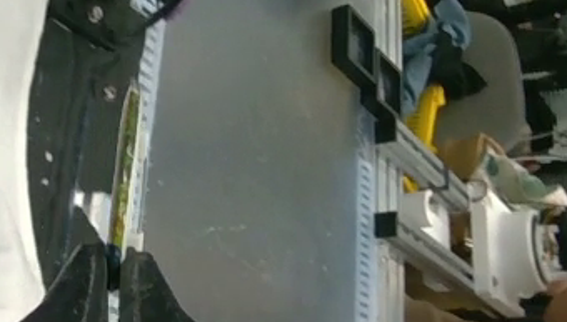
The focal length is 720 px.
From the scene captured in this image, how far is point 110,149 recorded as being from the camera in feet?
1.581

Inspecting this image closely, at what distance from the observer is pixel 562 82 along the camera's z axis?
3.985 metres

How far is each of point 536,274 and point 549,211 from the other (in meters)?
0.115

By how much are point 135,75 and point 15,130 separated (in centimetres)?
13.0

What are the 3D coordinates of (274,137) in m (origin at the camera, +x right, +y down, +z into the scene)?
(-0.011, -0.022, 0.685)

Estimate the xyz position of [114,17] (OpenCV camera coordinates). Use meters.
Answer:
(-0.119, -0.101, 0.496)

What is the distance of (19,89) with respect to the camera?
16.30 inches

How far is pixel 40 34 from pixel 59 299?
0.374 m

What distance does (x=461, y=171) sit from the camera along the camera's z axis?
1317mm

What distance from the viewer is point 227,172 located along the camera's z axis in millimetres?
608

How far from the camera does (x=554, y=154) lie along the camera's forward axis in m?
3.451

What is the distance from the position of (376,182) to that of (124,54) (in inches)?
17.07

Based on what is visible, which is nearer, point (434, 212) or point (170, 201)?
point (170, 201)

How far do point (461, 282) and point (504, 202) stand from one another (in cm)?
20.8

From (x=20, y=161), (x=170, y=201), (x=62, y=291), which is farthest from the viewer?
(x=170, y=201)

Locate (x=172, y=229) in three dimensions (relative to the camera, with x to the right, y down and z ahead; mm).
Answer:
(-83, 51, 530)

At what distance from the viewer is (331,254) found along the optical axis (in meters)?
0.744

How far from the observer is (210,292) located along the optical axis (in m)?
0.559

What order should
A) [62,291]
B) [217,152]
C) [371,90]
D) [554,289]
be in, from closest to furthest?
[62,291] → [217,152] → [371,90] → [554,289]

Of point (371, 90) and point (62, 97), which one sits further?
point (371, 90)

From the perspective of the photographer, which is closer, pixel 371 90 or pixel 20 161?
pixel 20 161

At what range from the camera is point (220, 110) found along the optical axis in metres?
0.614

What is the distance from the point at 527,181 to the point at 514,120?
37.1 cm
